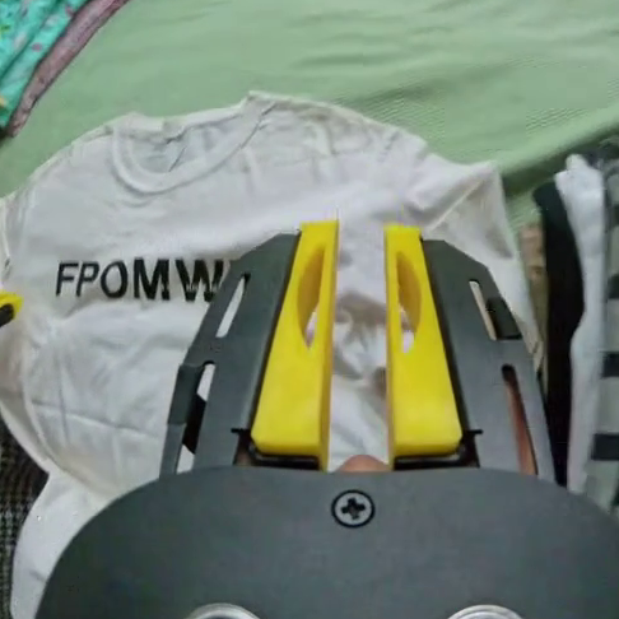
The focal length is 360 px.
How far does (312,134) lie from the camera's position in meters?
0.326

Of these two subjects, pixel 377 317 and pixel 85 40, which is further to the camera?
pixel 85 40

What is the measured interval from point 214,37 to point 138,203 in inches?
11.76

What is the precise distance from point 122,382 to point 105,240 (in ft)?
0.486

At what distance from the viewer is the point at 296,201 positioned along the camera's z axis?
306mm

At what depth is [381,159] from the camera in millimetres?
298

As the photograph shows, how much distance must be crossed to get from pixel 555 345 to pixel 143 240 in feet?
1.166

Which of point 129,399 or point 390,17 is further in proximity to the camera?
point 390,17

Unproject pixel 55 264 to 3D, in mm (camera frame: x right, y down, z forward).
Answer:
(-293, -37, 353)

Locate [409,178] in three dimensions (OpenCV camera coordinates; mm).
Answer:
(83, -108, 274)

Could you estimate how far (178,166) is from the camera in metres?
0.346

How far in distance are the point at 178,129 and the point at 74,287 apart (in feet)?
0.681

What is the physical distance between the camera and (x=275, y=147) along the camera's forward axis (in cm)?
33.1

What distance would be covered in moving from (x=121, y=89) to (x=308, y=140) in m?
0.339

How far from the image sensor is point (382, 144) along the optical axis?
304mm

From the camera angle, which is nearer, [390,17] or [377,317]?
[377,317]

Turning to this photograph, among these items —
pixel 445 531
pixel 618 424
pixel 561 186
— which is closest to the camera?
pixel 445 531

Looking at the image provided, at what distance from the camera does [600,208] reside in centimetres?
15.2

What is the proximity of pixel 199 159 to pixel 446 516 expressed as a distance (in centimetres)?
37.4

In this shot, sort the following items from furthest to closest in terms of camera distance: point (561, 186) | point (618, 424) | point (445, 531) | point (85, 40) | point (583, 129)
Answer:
point (85, 40), point (583, 129), point (561, 186), point (618, 424), point (445, 531)

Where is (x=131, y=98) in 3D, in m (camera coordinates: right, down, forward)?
(-0.260, -0.276, 0.408)

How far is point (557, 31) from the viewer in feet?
0.999

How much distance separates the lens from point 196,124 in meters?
0.353
